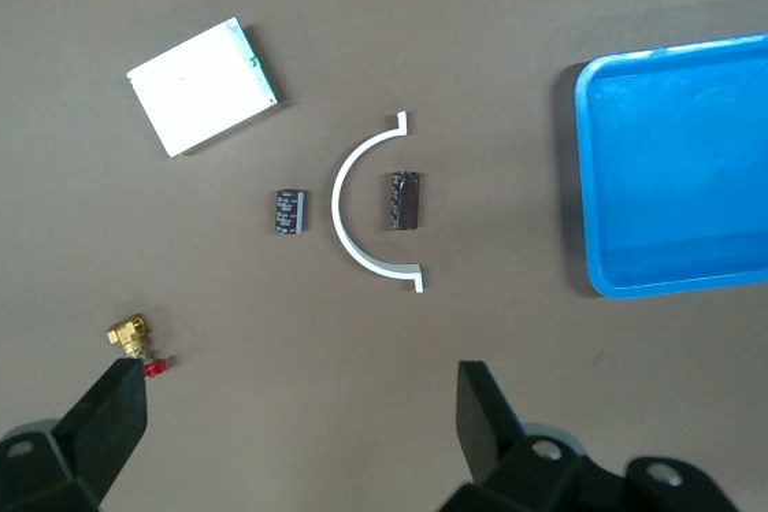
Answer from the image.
Query: The white curved bracket at (399,271), left of the hand or right of it?
[A] right [B] left
Result: [A]
Query: Tell me how much farther the gripper must advance to line up with the white curved bracket at (399,271).
[A] 23.0 cm [B] 42.1 cm [C] 12.6 cm
Result: [B]
